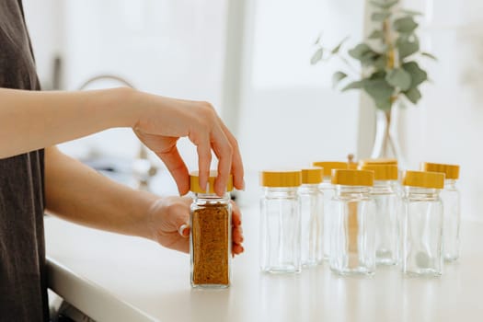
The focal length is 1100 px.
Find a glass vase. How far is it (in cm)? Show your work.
Position in the image: (388, 135)
Edge pixels: (385, 109), (400, 168)
Span in the image = sqrt((400 - 385)^2 + (168 - 109)^2) = 61 px
Physical span: about 9.3 cm
Distance = focal length * physical span / span in the image = 1100 * 9.3 / 61 = 167.7 cm
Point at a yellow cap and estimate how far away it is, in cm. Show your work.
Position in the image: (210, 182)
Edge pixels: (189, 182), (232, 183)
Span in the image = sqrt((232 - 189)^2 + (183 - 182)^2) = 43 px
Physical span: about 4.2 cm
Distance = focal length * physical span / span in the image = 1100 * 4.2 / 43 = 107.4 cm
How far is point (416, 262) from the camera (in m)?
1.186
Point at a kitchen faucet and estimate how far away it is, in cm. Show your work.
Position in the image: (142, 157)
Edge pixels: (102, 74), (148, 189)
Span in the image = sqrt((148 - 102)^2 + (189 - 74)^2) = 124 px
Physical span: about 22.5 cm
Distance = focal length * physical span / span in the image = 1100 * 22.5 / 124 = 199.6 cm
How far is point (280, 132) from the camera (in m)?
2.124
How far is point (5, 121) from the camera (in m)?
0.993
